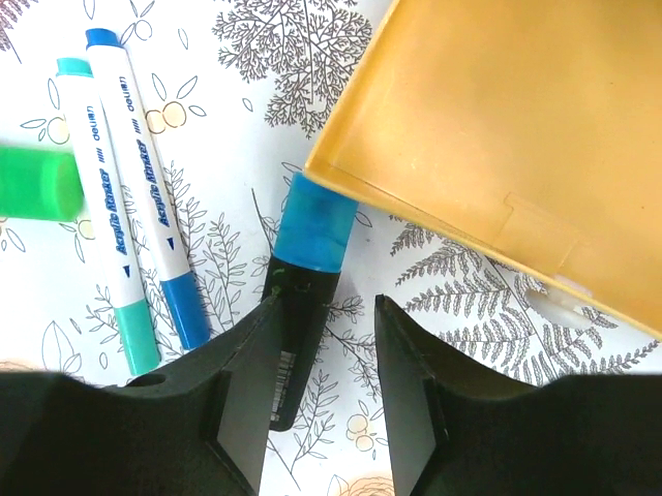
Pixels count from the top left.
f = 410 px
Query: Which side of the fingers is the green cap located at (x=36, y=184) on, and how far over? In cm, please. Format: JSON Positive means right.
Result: {"right_cm": -10.3}
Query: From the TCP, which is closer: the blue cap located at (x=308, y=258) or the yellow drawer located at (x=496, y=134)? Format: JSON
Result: {"estimate": "blue cap"}
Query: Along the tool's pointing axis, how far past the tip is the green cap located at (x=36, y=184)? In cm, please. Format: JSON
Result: {"estimate_cm": 2.9}
